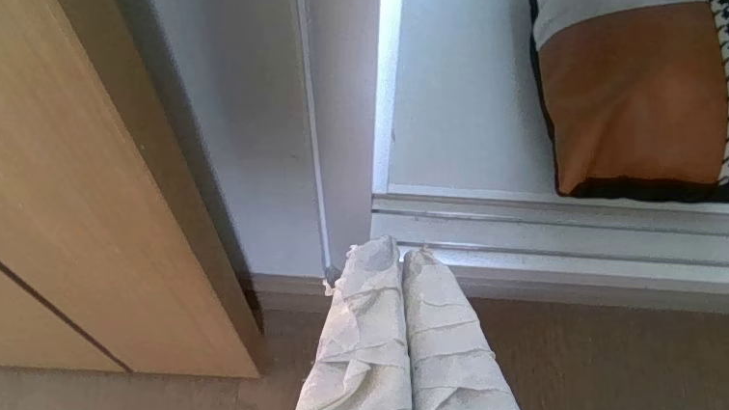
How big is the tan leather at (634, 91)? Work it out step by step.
Real span ≈ 19.6 cm
Edge pixels: (626, 11), (644, 179)
Span in the image = √((644 − 626)² + (179 − 11)²) = 169 px
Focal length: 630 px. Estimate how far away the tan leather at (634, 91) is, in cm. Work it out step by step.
Distance = focal length × real span ÷ span in the image = 630 × 19.6 ÷ 169 = 73.1 cm
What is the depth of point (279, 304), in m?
0.776
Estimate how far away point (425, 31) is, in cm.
86.0
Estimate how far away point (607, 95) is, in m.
0.666
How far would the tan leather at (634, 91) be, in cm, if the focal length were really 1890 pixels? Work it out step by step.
Distance = focal length × real span ÷ span in the image = 1890 × 19.6 ÷ 169 = 219.2 cm
